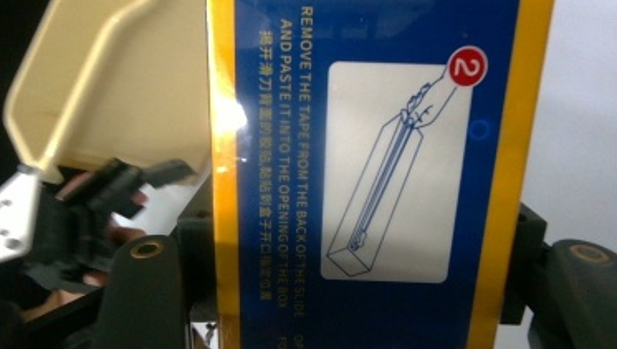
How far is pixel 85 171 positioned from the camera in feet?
1.05

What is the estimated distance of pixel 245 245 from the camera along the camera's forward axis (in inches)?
2.77

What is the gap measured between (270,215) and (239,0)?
0.04 m

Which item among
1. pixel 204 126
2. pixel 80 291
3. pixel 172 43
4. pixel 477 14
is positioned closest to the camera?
pixel 477 14

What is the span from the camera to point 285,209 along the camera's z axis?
68 millimetres

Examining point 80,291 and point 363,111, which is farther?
point 80,291

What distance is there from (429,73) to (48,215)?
30.2 centimetres

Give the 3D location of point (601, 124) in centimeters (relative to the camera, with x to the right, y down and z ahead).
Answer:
(17.2, -2.9, 21.0)

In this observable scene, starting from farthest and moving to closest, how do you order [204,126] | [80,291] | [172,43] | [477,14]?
[204,126]
[172,43]
[80,291]
[477,14]

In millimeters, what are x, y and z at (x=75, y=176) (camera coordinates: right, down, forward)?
(-205, 1, 313)

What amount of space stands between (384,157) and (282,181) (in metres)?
0.02

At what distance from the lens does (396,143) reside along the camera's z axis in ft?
0.21

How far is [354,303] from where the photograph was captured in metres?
0.07

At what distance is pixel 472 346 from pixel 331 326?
29 millimetres

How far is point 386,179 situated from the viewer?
0.07 meters

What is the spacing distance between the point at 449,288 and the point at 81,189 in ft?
0.99

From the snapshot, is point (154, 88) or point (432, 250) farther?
point (154, 88)

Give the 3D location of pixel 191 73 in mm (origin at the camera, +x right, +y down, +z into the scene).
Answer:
(-115, -99, 349)

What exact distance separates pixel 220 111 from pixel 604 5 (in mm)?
271

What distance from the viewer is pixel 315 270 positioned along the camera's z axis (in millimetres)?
71

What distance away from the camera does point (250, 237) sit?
0.229 ft

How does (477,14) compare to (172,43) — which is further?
(172,43)

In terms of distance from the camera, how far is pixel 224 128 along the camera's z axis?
6.5cm
